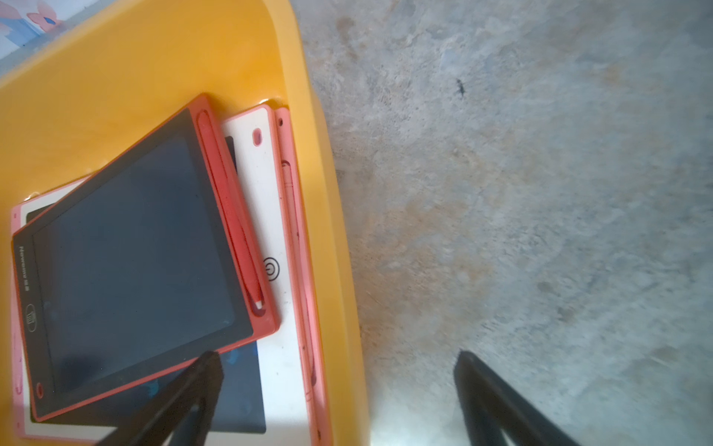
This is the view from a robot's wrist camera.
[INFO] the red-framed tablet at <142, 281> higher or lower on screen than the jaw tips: Higher
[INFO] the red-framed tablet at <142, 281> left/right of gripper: Left
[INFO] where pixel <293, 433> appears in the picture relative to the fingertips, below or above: Below
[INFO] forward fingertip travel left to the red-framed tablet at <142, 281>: 2.4 inches
